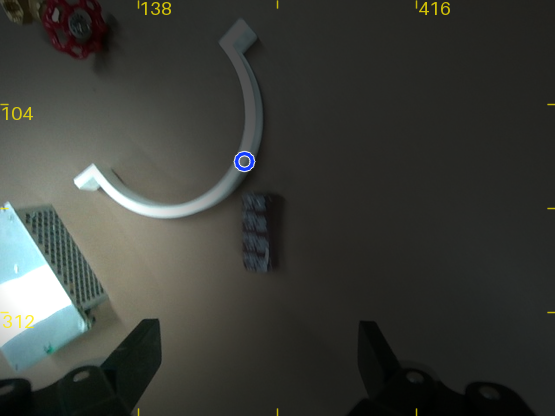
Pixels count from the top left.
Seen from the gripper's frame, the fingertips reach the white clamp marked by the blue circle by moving 1.8 cm left, 9.2 cm up and 10.4 cm forward.
